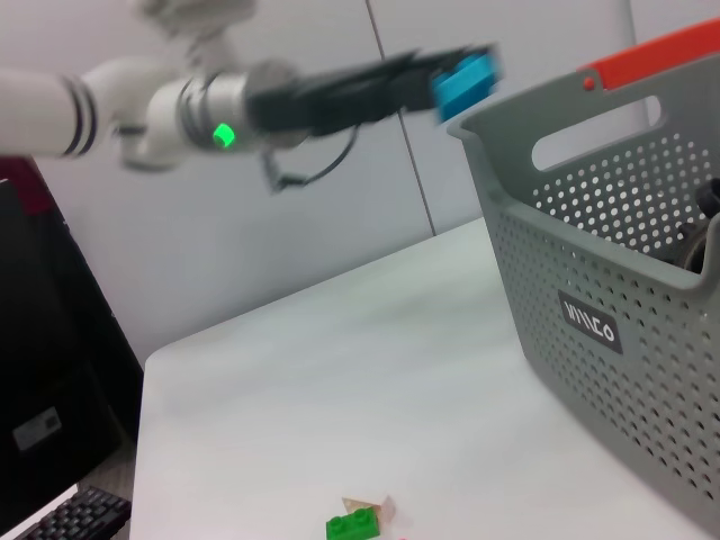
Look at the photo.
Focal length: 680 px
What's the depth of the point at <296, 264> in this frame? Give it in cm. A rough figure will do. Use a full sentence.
From the viewpoint of this photo, the point at <296, 264> is 85 centimeters away.
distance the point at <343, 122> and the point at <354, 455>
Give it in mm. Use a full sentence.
The vector from the point at <343, 122> to the point at <354, 455> has a length of 251 millimeters.
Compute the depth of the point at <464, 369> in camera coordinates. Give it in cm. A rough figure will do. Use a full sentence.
The point at <464, 369> appears at a camera distance of 56 centimeters.
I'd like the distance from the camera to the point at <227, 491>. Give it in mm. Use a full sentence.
In this image, the depth of the point at <227, 491> is roughly 518 millimeters.
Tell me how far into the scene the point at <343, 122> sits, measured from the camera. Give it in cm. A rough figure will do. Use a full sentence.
The distance from the camera to the point at <343, 122> is 52 centimeters.
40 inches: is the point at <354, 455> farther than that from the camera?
no
